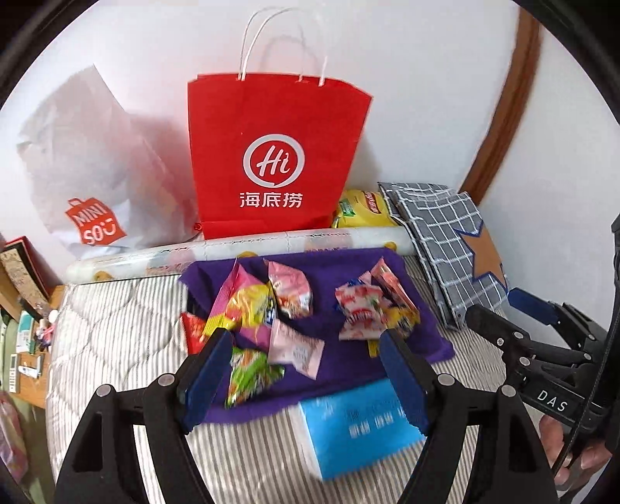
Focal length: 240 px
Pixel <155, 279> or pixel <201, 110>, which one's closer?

It looks like pixel <201, 110> is nearer.

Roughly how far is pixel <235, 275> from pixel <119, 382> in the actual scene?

Straight line: 8.8 inches.

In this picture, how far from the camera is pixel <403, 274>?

Looks like 14.6 inches.

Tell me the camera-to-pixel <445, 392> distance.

I'd estimate 2.5 inches.

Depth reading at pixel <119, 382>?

Around 8.4 inches.

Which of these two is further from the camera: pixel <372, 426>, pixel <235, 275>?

Pixel <235, 275> is further.

